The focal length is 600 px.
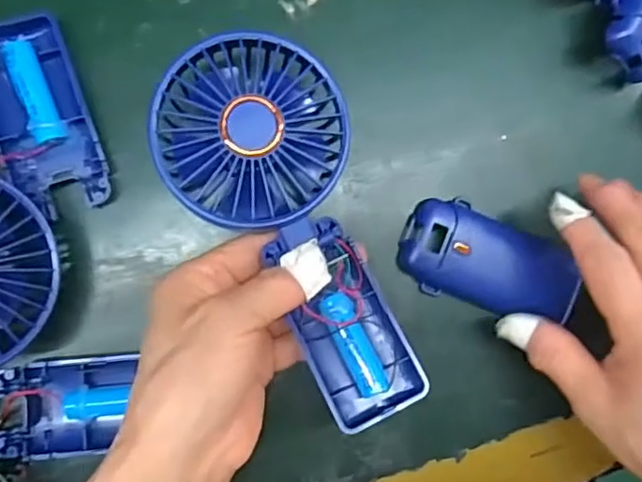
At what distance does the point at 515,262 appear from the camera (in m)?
0.306

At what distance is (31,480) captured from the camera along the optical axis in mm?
289

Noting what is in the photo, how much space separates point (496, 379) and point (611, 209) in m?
0.107

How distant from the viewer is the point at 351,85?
311mm

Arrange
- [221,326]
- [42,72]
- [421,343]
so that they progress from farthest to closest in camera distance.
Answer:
1. [421,343]
2. [42,72]
3. [221,326]

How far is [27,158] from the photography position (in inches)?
11.36

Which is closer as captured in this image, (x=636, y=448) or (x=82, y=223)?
(x=636, y=448)

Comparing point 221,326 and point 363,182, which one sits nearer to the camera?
point 221,326

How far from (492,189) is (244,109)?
146mm

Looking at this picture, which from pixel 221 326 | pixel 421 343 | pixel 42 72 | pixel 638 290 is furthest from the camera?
pixel 421 343

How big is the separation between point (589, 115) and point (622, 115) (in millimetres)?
19

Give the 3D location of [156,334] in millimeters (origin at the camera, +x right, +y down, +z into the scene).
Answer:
(-66, 37, 241)

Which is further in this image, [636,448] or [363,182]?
[363,182]

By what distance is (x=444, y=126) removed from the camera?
1.033 ft

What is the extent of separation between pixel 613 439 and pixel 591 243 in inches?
3.30

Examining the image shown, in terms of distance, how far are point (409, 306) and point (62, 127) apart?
0.193 meters

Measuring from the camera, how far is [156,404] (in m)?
0.219

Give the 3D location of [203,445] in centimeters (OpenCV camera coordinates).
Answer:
(-4.4, 7.7, 22.7)

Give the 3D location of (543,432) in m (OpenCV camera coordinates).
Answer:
(0.119, 0.102, 0.320)

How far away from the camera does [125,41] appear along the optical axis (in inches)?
11.77

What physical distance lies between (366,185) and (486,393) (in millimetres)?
128

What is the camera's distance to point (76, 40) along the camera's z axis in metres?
0.296

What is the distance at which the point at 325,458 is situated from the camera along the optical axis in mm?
308
